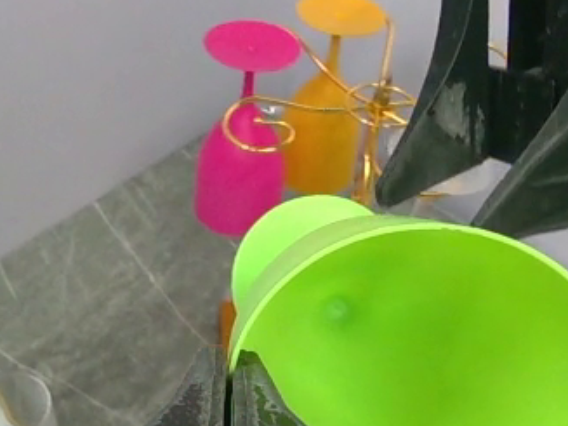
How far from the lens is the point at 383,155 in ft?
1.882

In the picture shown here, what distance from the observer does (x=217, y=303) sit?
78.0cm

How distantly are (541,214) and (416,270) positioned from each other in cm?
14.5

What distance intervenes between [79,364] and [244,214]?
256 mm

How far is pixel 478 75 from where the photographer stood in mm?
356

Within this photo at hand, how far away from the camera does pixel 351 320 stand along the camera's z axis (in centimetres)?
20.3

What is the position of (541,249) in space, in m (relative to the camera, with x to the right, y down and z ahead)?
(0.348, 0.051, 0.945)

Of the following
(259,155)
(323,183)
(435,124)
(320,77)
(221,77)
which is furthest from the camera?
(221,77)

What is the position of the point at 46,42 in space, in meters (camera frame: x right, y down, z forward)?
(-0.241, -0.172, 0.692)

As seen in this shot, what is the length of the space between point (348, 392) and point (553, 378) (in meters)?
0.060

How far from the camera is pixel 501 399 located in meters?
0.170

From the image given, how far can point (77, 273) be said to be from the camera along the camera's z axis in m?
0.782

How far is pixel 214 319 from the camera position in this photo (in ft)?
2.499

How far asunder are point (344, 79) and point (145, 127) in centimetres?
30.8

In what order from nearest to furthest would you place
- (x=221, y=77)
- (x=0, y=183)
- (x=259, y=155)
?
(x=259, y=155), (x=0, y=183), (x=221, y=77)

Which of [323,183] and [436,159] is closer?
[436,159]

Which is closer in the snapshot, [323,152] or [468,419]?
[468,419]

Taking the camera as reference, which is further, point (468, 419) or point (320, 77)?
point (320, 77)

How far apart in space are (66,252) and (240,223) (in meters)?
0.303

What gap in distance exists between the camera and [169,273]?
31.56 inches

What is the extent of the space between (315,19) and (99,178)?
40.4 centimetres

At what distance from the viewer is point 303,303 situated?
0.658 ft

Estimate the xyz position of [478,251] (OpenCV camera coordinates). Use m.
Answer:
(0.044, 0.009, 0.157)
